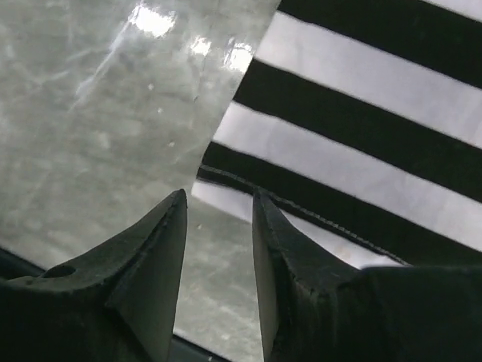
- Lateral shift needed to align the end effector with the striped cloth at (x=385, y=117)? Round it. Reply in plain English.
- For the striped cloth: 0.06 m to the right.
- What's the remaining forward stroke to the striped cloth? Round it. Reply in plain English.
- Something like 0.02 m.
